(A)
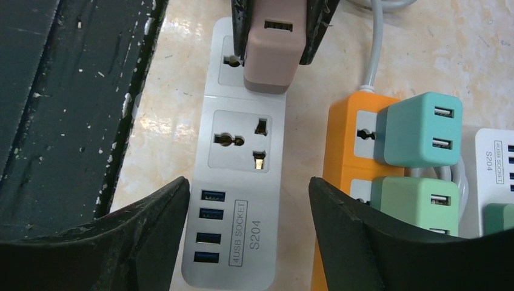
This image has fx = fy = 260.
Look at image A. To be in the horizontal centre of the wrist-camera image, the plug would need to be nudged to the left.
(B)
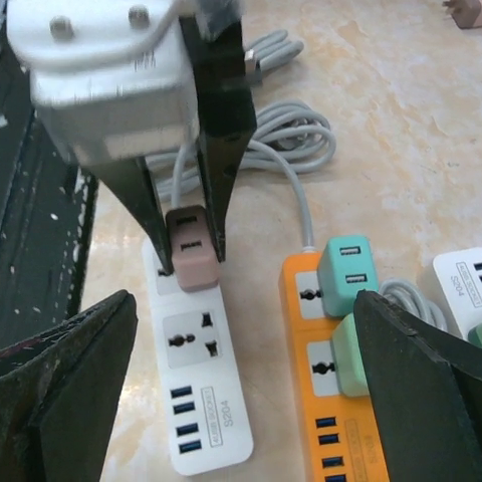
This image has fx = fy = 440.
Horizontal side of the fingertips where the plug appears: right
